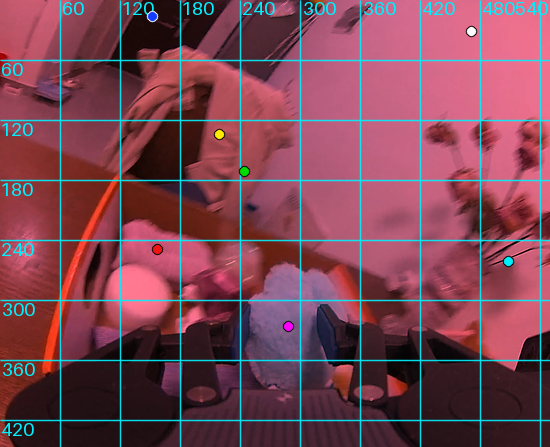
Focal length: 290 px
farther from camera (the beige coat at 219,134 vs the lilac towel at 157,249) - The beige coat
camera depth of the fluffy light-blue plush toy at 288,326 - 13.9 centimetres
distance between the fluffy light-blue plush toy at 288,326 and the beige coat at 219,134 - 83.0 centimetres
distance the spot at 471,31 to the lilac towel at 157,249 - 139.5 centimetres
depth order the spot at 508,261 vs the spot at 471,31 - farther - The spot at 471,31
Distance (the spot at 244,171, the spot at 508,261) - 83.2 centimetres
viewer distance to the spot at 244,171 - 92.6 centimetres
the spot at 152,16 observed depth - 305.6 centimetres
